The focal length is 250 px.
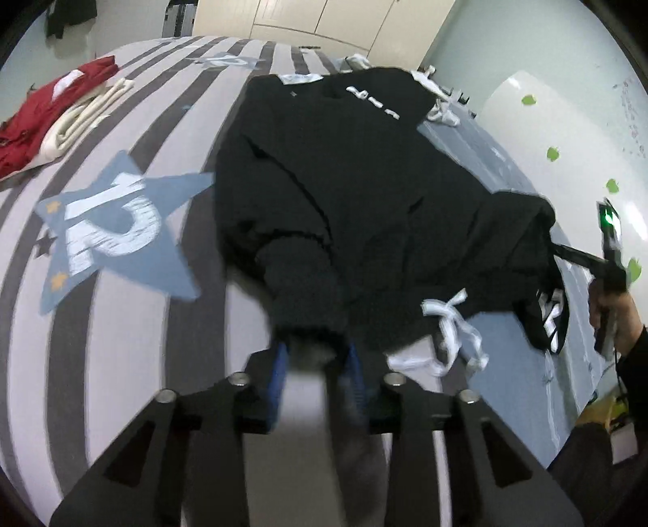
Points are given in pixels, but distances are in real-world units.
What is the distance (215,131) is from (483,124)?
1590mm

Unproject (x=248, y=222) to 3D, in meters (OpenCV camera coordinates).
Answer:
(-0.043, -0.026, 0.148)

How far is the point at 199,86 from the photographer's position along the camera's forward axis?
35.0cm

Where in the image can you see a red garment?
(36, 113)

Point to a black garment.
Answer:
(364,182)

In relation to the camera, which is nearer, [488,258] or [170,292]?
[170,292]

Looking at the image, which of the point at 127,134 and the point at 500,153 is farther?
the point at 500,153

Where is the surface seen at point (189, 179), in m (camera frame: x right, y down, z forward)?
(-0.134, -0.089, 0.224)

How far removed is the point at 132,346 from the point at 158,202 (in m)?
0.137

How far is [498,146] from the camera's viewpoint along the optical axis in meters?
0.970

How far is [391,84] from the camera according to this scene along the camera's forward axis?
21.39 inches

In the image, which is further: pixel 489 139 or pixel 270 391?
pixel 489 139

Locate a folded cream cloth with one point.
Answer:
(84,118)

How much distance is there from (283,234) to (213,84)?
44.9cm

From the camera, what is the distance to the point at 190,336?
14.9cm

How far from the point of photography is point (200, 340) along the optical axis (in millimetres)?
149

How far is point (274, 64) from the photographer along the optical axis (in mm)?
523

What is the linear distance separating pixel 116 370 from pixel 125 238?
11.1 cm

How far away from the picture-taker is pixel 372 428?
0.066 m

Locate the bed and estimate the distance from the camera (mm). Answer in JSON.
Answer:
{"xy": [121, 365], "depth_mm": 122}

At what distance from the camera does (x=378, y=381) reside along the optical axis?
79 millimetres
